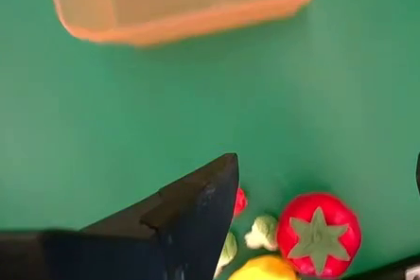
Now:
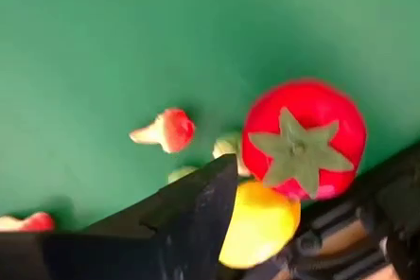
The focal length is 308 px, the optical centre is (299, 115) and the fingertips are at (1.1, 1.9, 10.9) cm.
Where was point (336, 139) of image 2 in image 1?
[343, 236]
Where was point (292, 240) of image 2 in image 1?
out of view
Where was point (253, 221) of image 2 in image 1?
out of view
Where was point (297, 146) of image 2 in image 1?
[317, 234]
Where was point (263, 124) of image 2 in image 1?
[299, 214]
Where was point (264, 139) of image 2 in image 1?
[299, 224]
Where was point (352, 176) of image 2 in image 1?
[347, 266]
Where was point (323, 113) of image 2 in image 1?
[339, 217]
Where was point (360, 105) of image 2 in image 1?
[360, 221]
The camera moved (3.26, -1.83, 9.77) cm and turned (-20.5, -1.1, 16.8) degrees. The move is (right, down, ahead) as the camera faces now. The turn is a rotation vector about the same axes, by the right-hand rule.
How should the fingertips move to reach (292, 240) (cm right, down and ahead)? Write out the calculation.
Same point in image 1: out of view, so can't triangulate
Estimated depth ≈ 21.1 cm
Right of the camera = (x - centre x) × depth / focal length = (292 - 299) × 21.1 / 308 = -0.5 cm
Down from the camera = (y - centre y) × depth / focal length = (240 - 115) × 21.1 / 308 = 8.6 cm
From the fingertips = (right, down, depth) - fingertips = (-0.5, 8.6, 21.1) - (1.1, 1.9, 10.9) = (-1.6, 6.7, 10.2) cm
Between the fingers? no
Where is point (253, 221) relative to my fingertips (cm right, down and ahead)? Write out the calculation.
Same point in image 1: out of view, so can't triangulate
Estimated depth ≈ 17.7 cm
Right of the camera = (x - centre x) × depth / focal length = (253 - 299) × 17.7 / 308 = -2.6 cm
Down from the camera = (y - centre y) × depth / focal length = (221 - 115) × 17.7 / 308 = 6.1 cm
From the fingertips = (right, down, depth) - fingertips = (-2.6, 6.1, 17.7) - (1.1, 1.9, 10.9) = (-3.7, 4.2, 6.8) cm
Between the fingers? no
